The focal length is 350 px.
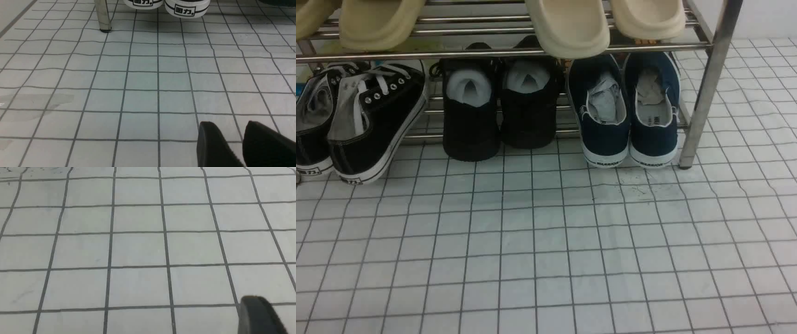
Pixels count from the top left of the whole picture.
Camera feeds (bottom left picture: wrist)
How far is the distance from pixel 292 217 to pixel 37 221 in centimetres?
23.4

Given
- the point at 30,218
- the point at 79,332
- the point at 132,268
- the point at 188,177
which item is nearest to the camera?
the point at 79,332

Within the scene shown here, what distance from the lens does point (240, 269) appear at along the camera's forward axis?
28.4cm

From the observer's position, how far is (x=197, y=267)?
286 mm

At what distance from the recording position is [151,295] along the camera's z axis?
0.27m

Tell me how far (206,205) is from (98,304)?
0.15 metres

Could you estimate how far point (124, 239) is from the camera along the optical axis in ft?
1.01

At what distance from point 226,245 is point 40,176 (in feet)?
0.68

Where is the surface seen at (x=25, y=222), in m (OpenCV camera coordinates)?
(-0.112, -0.026, 0.325)

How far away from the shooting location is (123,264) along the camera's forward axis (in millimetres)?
289

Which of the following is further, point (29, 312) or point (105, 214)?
point (105, 214)

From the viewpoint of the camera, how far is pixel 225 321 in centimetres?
25.1

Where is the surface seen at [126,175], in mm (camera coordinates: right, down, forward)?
(-22, -80, 375)

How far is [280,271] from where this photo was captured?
28.2cm

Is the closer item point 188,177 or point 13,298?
point 13,298

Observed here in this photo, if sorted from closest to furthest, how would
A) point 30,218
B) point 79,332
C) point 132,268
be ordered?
point 79,332 < point 132,268 < point 30,218

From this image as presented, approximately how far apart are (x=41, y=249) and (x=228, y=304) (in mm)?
159

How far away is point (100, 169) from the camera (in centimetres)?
38.3

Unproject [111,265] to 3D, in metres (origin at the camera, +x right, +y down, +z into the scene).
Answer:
(-0.029, 0.012, 0.288)

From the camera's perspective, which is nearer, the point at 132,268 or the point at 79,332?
the point at 79,332

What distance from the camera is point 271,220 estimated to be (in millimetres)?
325

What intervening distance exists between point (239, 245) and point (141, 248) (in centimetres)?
8.4

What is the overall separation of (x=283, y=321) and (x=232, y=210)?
0.399 feet
